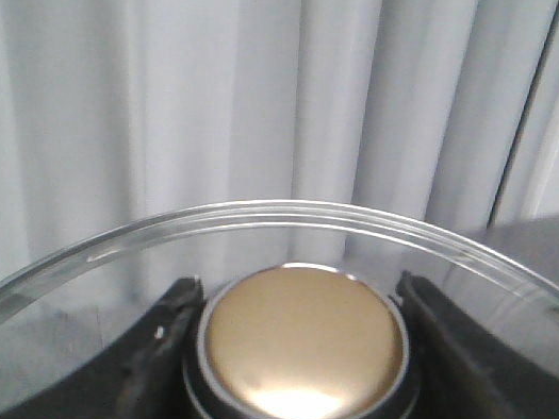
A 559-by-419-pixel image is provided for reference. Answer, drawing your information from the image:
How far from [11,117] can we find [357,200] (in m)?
0.381

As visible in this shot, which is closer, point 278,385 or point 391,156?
point 278,385

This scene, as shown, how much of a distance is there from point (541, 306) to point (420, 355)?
0.407ft

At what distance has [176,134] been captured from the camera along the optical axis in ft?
1.576

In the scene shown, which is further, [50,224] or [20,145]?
[50,224]

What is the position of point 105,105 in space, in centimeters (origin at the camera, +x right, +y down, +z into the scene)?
(-15.2, -9.1, 46.5)

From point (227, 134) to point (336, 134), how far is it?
12.5 cm

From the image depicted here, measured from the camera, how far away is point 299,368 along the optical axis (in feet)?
0.278

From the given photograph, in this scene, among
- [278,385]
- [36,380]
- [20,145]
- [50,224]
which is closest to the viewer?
[278,385]

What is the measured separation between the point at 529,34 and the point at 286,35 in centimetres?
30.5

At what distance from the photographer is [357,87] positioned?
0.531 metres

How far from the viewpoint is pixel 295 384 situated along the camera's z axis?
8.3cm

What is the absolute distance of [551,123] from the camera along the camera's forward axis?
0.669 meters

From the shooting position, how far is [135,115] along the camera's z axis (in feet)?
1.583

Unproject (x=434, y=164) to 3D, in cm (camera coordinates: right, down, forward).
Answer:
(18.6, -5.4, 62.0)

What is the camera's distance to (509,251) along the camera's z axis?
2.144ft

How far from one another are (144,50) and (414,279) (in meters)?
0.396

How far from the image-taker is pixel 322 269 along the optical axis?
0.343 feet

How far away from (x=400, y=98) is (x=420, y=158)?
76 millimetres

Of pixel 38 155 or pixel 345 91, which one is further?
pixel 345 91

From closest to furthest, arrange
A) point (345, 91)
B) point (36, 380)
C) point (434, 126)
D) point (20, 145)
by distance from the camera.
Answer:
point (36, 380) < point (20, 145) < point (345, 91) < point (434, 126)

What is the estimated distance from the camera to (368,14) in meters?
0.498

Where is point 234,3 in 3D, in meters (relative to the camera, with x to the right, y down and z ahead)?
(-0.037, -0.170, 0.430)
